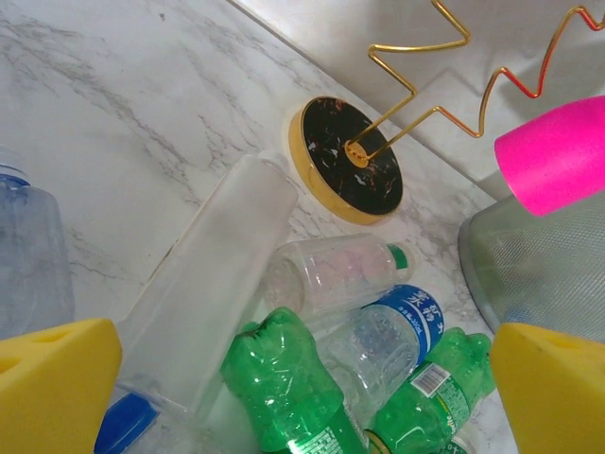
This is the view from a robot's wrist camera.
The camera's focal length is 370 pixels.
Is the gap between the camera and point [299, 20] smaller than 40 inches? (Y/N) Y
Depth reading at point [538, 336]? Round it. Around 3 inches
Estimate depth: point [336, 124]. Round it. Around 16 inches
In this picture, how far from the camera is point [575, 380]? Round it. Around 3 inches
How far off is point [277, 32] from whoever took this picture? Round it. Around 18 inches
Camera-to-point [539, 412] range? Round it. Around 3 inches
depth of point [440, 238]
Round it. Around 19 inches
